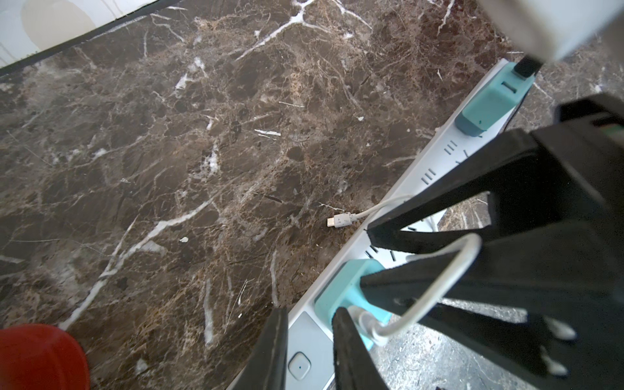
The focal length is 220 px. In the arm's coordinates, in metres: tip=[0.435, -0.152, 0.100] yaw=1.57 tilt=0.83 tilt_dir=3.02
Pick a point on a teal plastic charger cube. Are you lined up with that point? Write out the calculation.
Teal plastic charger cube: pixel (499, 96)
Going straight down, the gripper lands at: (298, 304)
Offset right in the picture ~ 0.158 m
Offset up in the picture ~ 0.144 m
Picture right, in the arm's axes = (cos(yaw), sin(yaw)) = (cos(1.57), sin(1.57)) = (0.001, 1.000)
Picture up, in the arm's axes = (-sin(yaw), cos(yaw)) = (-1.000, 0.001)
Move = offset right * picture right + offset up * picture up = 0.158 * (0.001, 1.000) + 0.144 * (-1.000, 0.001) = (-0.144, 0.158) m
Goal = tip + move = (0.435, -0.152) + (-0.144, 0.158) = (0.291, 0.006) m
Distance to move = sqrt((-0.144)**2 + 0.158**2) = 0.214 m
Lined up (within 0.02 m)? 0.214 >= 0.02, so no
